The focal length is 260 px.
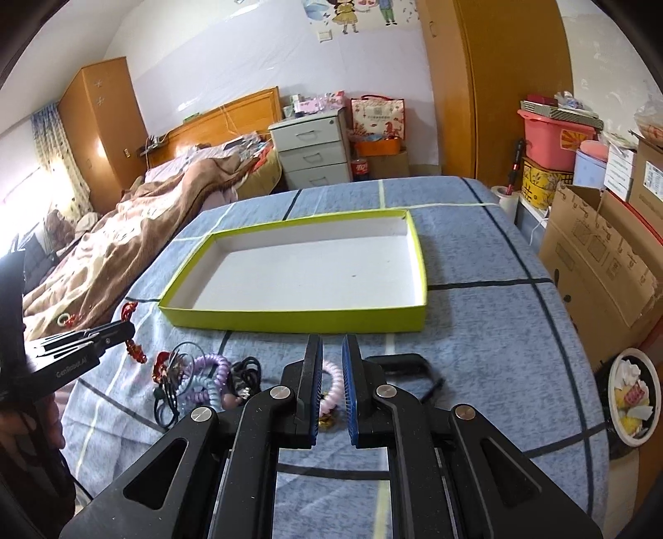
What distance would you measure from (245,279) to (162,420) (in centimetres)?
18.7

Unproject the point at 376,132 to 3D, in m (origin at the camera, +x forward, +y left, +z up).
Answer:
(1.415, -0.301, 0.931)

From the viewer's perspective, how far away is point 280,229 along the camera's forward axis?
12.83 inches

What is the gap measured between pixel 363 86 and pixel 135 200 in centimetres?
169.1

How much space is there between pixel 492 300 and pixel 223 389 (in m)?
0.247

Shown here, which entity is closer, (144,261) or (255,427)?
(255,427)

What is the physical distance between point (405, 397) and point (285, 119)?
1700 mm

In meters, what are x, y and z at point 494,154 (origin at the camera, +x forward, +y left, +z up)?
(0.806, -0.686, 0.516)

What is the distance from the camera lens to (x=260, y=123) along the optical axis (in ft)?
4.973

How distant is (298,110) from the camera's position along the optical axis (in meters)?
1.380

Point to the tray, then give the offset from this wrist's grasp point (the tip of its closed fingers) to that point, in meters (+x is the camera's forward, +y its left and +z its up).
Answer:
[298,321], offset (0.078, 0.026, 0.001)

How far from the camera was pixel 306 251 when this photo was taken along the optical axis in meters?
0.312

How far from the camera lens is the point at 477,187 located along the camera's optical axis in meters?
0.362

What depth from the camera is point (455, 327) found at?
0.622ft

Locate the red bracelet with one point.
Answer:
[135,348]

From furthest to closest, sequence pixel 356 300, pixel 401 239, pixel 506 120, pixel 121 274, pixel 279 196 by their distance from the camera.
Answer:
1. pixel 506 120
2. pixel 121 274
3. pixel 279 196
4. pixel 401 239
5. pixel 356 300

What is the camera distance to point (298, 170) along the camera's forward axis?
4.518 ft

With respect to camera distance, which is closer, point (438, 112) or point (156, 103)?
point (438, 112)

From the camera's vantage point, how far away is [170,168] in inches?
61.68

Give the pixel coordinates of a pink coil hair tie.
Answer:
(335, 389)
